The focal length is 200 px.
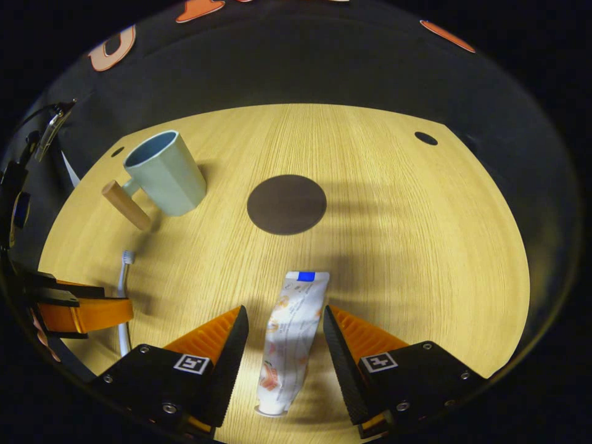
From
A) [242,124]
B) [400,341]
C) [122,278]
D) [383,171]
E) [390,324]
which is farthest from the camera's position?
[242,124]

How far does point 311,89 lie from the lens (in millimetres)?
358

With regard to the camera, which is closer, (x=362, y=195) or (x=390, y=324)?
(x=390, y=324)

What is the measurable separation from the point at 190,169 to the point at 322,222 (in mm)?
162

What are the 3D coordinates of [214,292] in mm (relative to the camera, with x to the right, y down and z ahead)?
(-76, 75, 164)

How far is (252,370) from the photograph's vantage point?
12.1 centimetres

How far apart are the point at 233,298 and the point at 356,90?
0.50m

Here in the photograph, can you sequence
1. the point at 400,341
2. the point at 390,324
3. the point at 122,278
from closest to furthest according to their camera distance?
the point at 400,341, the point at 390,324, the point at 122,278

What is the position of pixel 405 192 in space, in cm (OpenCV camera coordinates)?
(14.3, -4.4, 22.7)

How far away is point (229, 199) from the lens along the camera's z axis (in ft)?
0.75

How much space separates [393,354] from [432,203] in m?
0.23

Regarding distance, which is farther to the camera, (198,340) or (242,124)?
(242,124)

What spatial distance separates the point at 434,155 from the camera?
280mm

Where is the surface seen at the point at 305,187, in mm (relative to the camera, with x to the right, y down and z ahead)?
(12, -47, 231)

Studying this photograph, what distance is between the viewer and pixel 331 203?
0.719 ft

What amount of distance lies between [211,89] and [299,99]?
221mm

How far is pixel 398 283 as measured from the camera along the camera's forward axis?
0.16 metres

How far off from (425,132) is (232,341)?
516mm

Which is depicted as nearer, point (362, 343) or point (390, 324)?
point (362, 343)

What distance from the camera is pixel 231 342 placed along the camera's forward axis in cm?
8.9

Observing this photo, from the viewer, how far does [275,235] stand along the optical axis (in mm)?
198

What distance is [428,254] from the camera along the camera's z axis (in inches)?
6.95

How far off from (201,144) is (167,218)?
18.6cm
